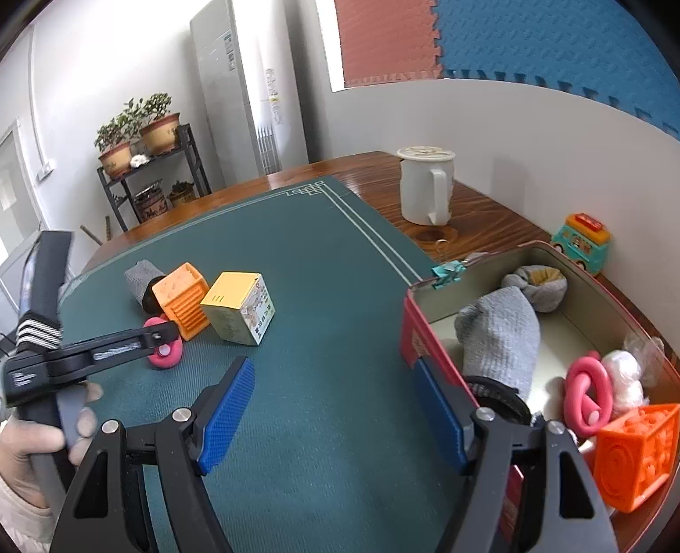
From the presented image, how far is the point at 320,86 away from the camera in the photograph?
1086mm

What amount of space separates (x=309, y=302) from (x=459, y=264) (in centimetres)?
15.1

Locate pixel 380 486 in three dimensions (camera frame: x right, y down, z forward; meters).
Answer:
(0.026, 0.128, 0.128)

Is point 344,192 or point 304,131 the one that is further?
point 304,131

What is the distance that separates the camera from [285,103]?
3.762 ft

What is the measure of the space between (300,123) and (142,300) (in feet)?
4.313

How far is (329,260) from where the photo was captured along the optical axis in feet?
1.066

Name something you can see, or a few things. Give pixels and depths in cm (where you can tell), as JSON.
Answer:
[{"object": "small toy bus", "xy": [582, 242]}, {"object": "orange cube", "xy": [637, 451]}, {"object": "white mug", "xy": [426, 185], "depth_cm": 32.7}, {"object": "pink ring", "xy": [587, 396]}, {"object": "red-walled container", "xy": [415, 323], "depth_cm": 16.4}, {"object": "plant shelf", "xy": [150, 165]}]

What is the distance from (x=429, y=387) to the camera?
0.090m

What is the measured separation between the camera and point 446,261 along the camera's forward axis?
300 millimetres

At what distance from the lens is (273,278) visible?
313mm

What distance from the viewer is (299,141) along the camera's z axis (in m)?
1.312

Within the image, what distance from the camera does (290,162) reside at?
1327 mm

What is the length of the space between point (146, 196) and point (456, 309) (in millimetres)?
1681

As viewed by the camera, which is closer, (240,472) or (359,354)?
(240,472)

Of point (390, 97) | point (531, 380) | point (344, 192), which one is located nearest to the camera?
point (531, 380)

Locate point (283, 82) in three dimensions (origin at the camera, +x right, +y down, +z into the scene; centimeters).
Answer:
(-27.4, -98.6, 108.3)

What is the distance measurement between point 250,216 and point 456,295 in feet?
1.310
